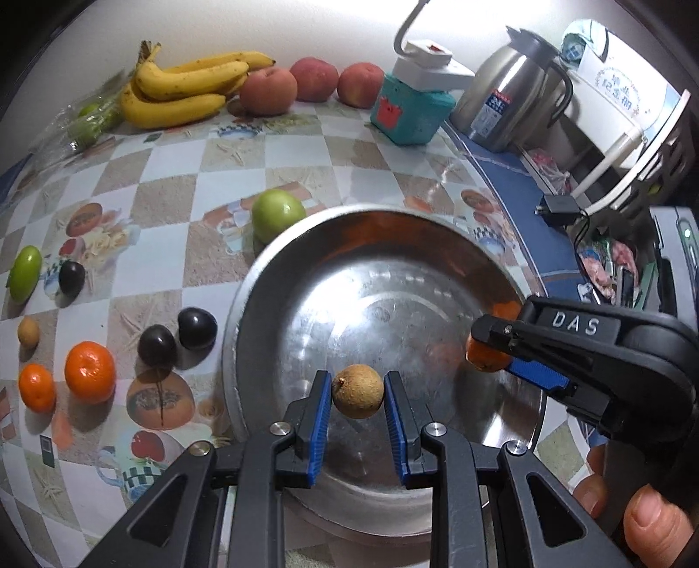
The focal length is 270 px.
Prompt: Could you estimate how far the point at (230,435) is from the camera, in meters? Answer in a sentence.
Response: From the lens, the point at (230,435) is about 0.137 m away.

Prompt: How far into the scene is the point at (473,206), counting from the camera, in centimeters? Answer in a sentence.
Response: The distance between the lens and the point at (473,206) is 28.7 cm.

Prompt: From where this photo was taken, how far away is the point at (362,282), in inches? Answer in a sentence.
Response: From the viewpoint of this photo, the point at (362,282) is 8.0 in away.

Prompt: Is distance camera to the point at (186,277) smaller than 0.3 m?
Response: yes

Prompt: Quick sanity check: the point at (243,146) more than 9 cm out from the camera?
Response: yes

